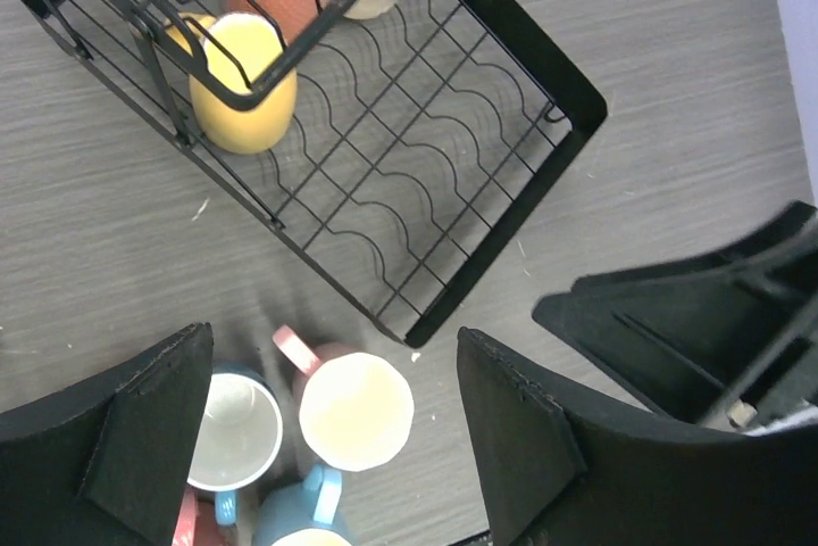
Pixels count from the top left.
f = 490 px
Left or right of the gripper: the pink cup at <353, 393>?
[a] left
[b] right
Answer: [b] right
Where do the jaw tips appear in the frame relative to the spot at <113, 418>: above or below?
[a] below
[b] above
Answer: [b] above
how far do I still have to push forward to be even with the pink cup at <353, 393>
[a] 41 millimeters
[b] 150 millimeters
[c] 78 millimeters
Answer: [c] 78 millimeters
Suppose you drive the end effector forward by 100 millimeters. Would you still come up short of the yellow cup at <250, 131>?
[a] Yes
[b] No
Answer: [a] Yes
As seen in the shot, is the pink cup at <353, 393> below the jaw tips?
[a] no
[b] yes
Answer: [b] yes
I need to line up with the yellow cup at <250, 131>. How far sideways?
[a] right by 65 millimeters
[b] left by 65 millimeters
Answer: [b] left by 65 millimeters
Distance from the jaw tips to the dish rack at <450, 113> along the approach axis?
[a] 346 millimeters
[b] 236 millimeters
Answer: [a] 346 millimeters
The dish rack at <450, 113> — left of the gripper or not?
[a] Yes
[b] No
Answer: [b] No
